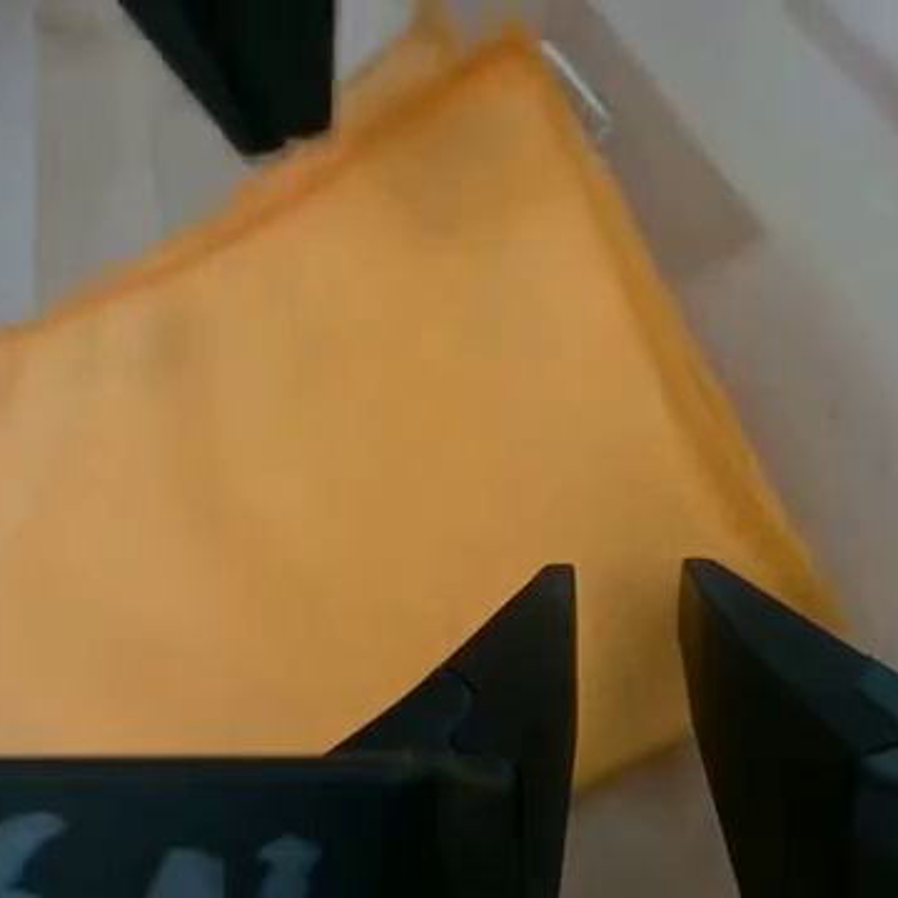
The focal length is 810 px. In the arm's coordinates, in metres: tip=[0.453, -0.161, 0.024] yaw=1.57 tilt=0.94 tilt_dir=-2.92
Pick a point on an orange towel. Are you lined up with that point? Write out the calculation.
Orange towel: pixel (188, 500)
Where the gripper would land if lowered vertically: (660, 657)
Error right in the picture ≈ -0.098 m
Error up in the picture ≈ 0.043 m
Picture right, in the arm's axes = (cos(yaw), sin(yaw)) = (cos(1.57), sin(1.57)) = (0.001, 1.000)
Picture up, in the arm's axes = (-sin(yaw), cos(yaw)) = (-1.000, 0.001)
Move = error right × picture right + error up × picture up = -0.098 × (0.001, 1.000) + 0.043 × (-1.000, 0.001) = (-0.043, -0.098) m
Target = tip + move = (0.453, -0.161) + (-0.043, -0.098) = (0.410, -0.259) m
Length of the move = √((-0.043)² + (-0.098)²) = 0.107 m
Lined up (within 0.02 m)? 0.107 ≥ 0.02, so no
